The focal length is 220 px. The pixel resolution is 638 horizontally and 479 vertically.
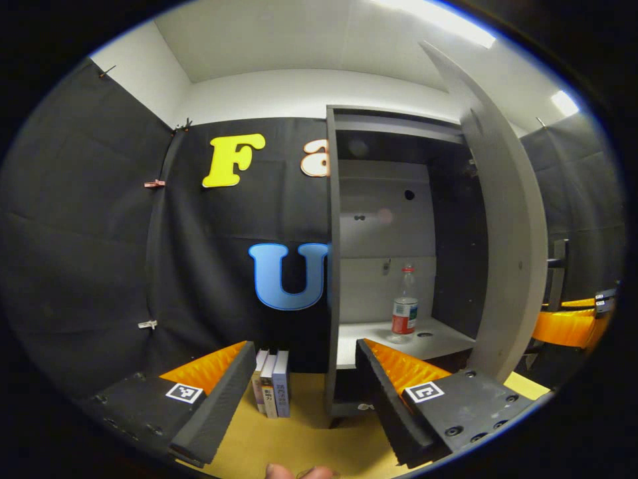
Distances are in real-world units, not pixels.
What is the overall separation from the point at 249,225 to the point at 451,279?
0.76 metres

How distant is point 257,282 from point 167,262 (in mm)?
425

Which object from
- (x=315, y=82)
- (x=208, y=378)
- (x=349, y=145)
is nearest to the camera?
(x=208, y=378)

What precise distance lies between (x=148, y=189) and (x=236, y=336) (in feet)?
2.74

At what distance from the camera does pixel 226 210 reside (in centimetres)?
81.4

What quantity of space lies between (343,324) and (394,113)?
705 mm

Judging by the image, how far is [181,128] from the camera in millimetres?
820

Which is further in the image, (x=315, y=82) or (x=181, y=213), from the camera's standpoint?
(x=315, y=82)

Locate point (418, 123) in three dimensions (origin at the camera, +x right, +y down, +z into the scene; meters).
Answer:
(0.261, -0.336, 0.426)

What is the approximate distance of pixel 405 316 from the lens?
456 mm

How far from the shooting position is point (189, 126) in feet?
2.75

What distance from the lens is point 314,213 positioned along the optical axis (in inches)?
33.11

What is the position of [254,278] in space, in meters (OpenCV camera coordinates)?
(-0.253, 0.174, 0.793)

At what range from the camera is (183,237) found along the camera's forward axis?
0.77 m

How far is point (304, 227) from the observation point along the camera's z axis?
830 mm

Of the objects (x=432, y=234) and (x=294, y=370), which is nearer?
(x=432, y=234)

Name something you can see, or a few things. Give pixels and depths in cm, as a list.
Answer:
- cabinet [385, 219]: 66.8 cm

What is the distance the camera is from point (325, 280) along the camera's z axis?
0.81 m
